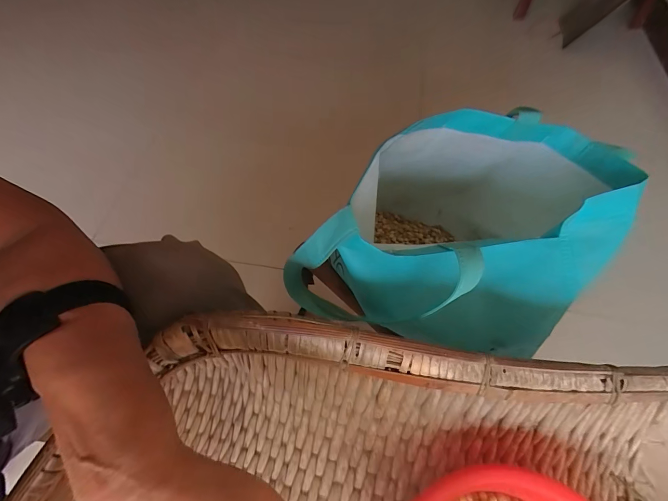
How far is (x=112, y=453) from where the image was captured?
17.0 cm

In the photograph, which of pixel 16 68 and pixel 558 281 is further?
pixel 16 68

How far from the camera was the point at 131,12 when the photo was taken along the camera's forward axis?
429 millimetres

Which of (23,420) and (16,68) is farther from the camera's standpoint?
(16,68)

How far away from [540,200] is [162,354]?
48.5 centimetres

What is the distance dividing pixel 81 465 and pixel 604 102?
1.686 m

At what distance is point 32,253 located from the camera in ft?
0.797

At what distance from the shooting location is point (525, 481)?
0.269m

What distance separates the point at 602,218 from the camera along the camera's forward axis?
1.094ft

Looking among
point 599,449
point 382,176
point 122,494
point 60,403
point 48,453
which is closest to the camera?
point 122,494

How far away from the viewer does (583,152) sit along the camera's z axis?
397mm

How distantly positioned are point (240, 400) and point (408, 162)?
331 mm

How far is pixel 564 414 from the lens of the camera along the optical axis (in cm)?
29.5

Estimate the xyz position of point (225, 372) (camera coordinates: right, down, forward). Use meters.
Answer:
(-0.107, 0.121, 0.336)

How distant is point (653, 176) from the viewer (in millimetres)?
1065

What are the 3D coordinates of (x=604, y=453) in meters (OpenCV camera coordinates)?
(0.252, 0.189, 0.316)

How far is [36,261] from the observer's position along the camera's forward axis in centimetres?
24.3

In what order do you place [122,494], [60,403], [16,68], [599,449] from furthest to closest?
1. [16,68]
2. [599,449]
3. [60,403]
4. [122,494]

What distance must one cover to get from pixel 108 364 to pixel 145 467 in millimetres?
63

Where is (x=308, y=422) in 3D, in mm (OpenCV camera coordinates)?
(-25, 167, 329)

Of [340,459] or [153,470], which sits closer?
[153,470]

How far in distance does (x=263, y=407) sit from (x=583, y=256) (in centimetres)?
35.9

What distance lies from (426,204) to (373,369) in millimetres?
314
